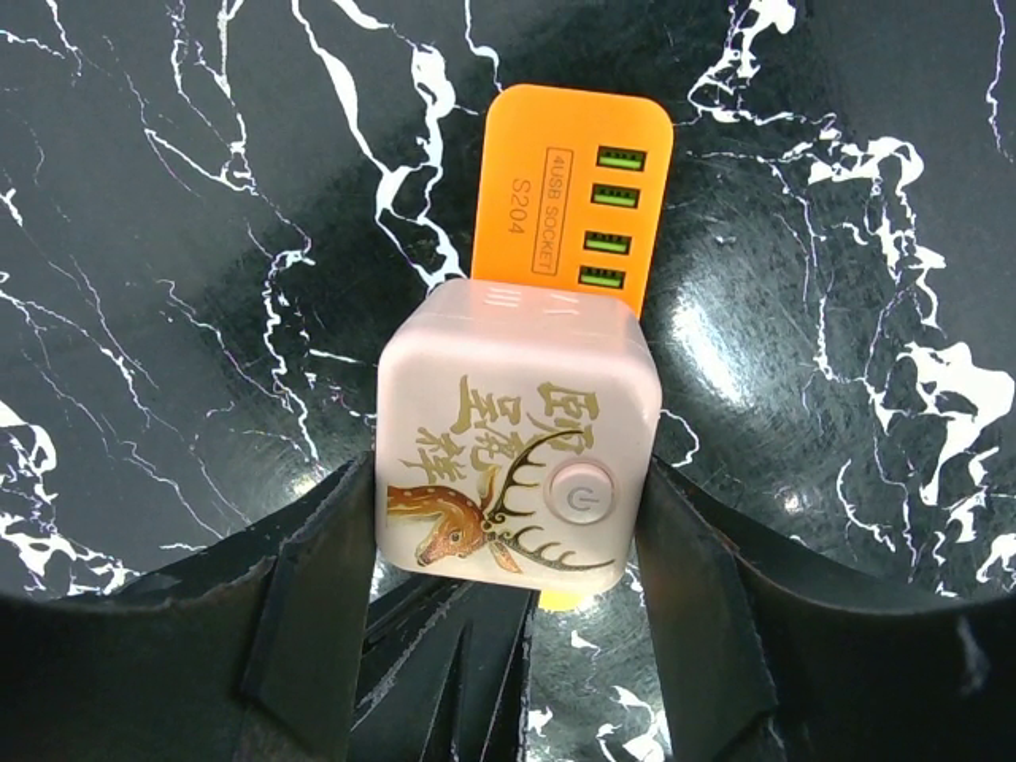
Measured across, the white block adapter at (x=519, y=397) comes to 54 millimetres.
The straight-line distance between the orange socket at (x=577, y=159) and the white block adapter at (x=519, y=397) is 75 millimetres.
